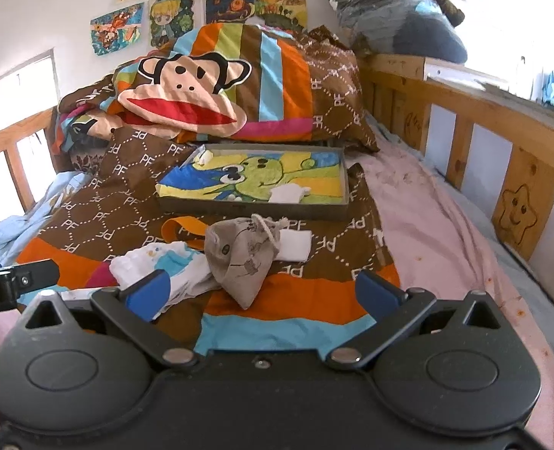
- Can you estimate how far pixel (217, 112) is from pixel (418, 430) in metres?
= 0.610
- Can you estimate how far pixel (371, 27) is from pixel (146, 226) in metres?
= 1.116
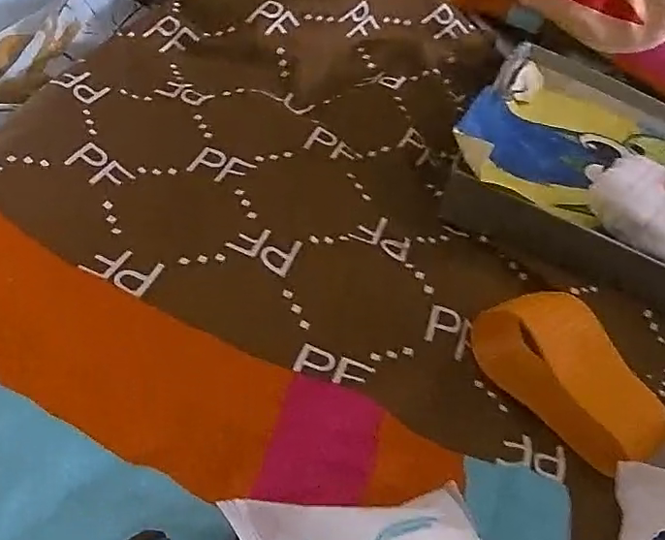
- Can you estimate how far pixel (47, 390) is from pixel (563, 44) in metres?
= 0.523
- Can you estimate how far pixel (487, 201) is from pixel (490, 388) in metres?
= 0.122
